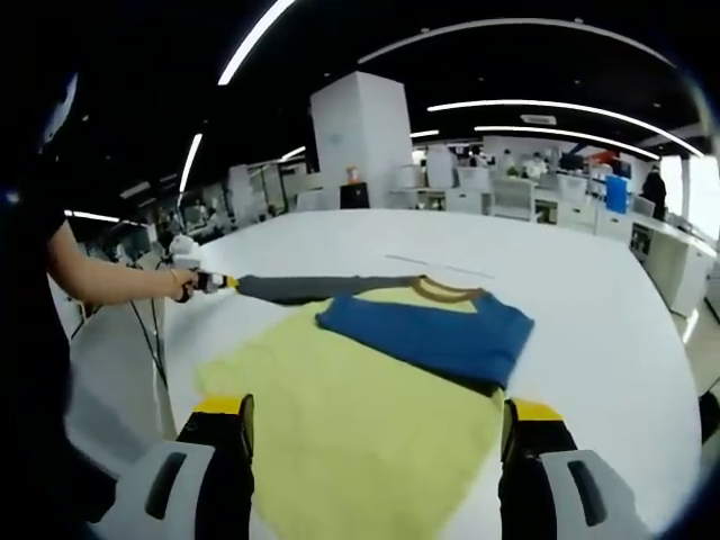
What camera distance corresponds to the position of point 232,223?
4.768 m

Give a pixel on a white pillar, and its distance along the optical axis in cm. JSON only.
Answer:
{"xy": [360, 135], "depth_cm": 257.1}

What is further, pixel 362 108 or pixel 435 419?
pixel 362 108

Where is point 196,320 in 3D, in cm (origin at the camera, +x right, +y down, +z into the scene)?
(-40.8, 7.0, 43.7)

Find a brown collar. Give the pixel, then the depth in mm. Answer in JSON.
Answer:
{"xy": [448, 290], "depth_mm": 405}

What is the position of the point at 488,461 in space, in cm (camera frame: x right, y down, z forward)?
(9.8, 14.7, 14.7)

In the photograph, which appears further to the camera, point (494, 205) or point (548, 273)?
point (494, 205)

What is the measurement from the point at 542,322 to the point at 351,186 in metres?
2.828

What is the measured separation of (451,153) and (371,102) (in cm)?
132.9

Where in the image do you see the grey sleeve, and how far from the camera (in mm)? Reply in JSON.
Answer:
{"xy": [309, 288], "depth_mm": 486}

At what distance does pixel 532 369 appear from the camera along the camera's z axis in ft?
0.733

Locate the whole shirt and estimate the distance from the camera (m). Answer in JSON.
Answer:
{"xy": [371, 394], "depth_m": 0.239}

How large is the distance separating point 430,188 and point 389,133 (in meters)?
1.206

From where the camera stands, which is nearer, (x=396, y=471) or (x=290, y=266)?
(x=396, y=471)

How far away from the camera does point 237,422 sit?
7.3cm

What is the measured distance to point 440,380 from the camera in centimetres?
24.1

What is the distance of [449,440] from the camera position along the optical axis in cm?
17.5

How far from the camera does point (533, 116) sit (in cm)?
370.7

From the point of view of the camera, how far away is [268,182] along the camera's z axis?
5178 millimetres

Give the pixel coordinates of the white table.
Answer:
(608,304)

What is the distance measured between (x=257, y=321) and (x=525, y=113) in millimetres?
6868

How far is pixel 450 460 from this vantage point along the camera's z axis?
0.514 ft
